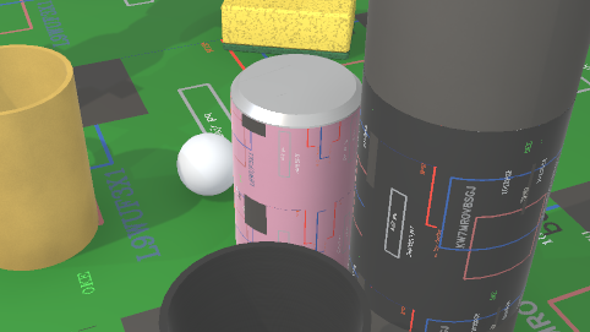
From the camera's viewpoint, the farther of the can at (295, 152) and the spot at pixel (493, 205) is the can at (295, 152).
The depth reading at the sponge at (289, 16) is 639 mm.
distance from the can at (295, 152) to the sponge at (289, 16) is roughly 289 mm
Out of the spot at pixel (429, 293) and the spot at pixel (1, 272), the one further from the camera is the spot at pixel (1, 272).
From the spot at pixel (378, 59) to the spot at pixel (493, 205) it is 75 mm.
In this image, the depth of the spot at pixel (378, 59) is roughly 310 mm.
